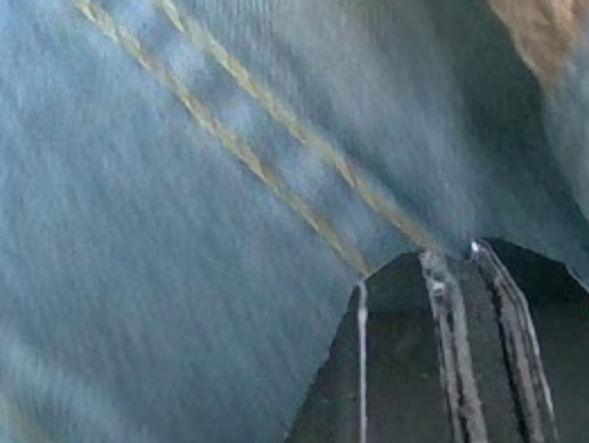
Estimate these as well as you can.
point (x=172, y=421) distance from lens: 9.5 cm
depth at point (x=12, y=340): 10.0 cm
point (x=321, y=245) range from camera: 10.0 cm
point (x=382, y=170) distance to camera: 10.2 cm
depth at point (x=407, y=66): 10.3 cm
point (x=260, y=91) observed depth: 10.5 cm
